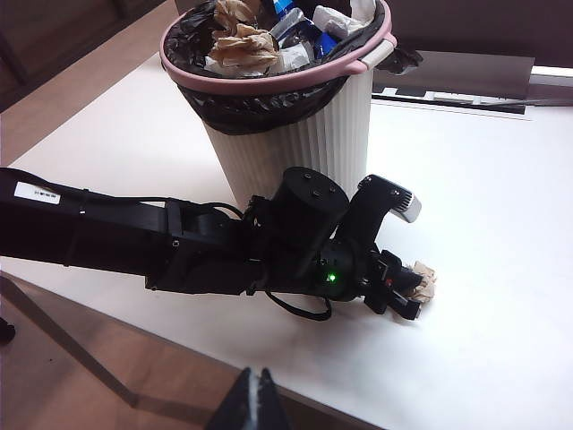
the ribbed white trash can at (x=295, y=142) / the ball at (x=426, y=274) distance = 22.1 cm
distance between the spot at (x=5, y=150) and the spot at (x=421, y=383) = 269.4 cm
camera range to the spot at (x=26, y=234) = 26.0 cm
